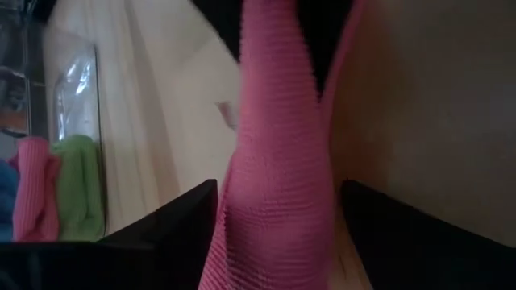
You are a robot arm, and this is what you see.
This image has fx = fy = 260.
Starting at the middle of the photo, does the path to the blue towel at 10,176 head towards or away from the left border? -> Towards
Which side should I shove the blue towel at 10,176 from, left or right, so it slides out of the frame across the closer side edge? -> Right
